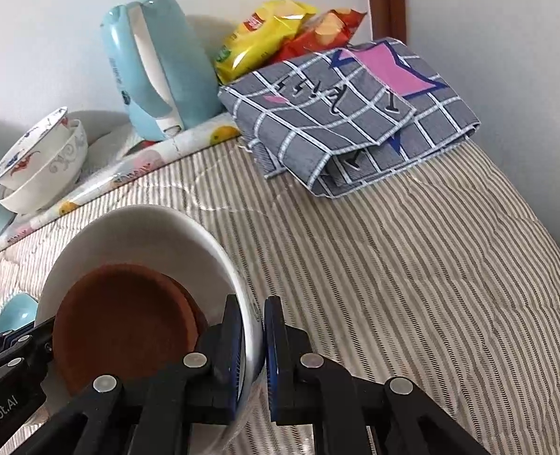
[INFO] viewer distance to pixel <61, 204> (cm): 33.0
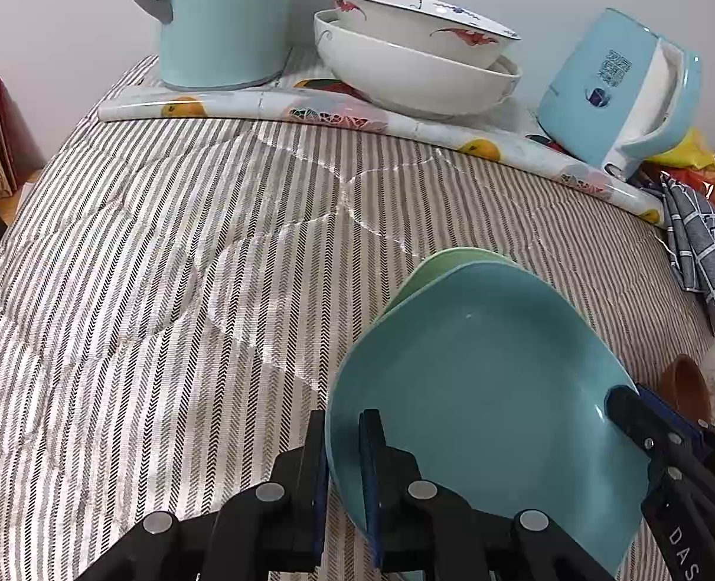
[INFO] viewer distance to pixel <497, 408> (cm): 14.7
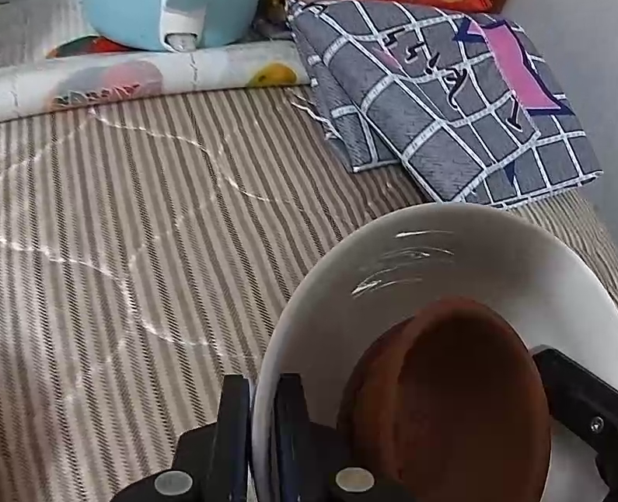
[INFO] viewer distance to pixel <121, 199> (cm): 26.3
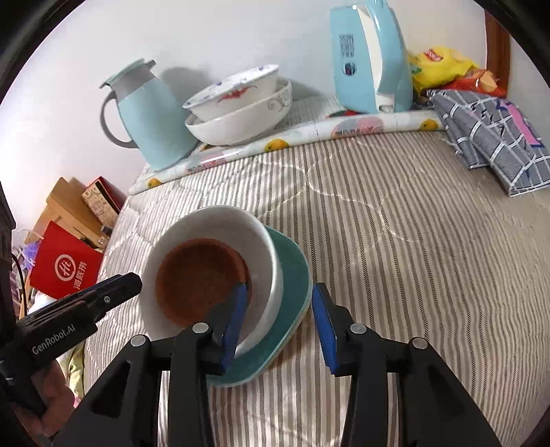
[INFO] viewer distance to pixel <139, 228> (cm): 31.5
